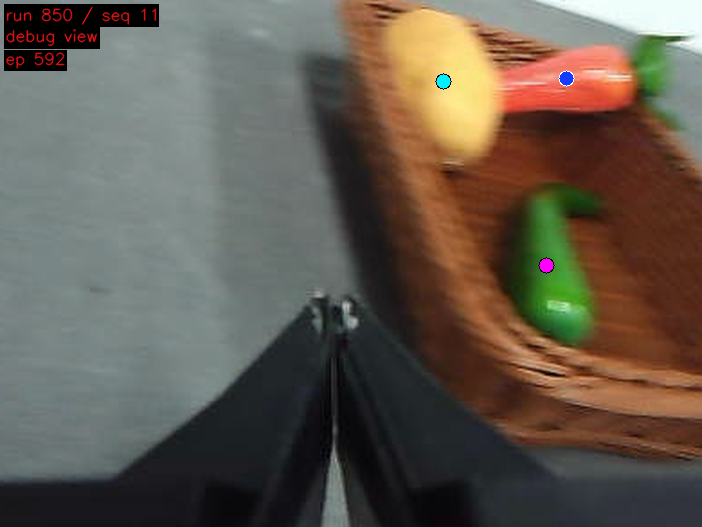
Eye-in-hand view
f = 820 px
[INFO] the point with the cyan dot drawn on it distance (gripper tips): 276 mm
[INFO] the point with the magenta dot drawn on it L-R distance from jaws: right: 88 mm
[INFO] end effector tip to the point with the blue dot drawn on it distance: 369 mm
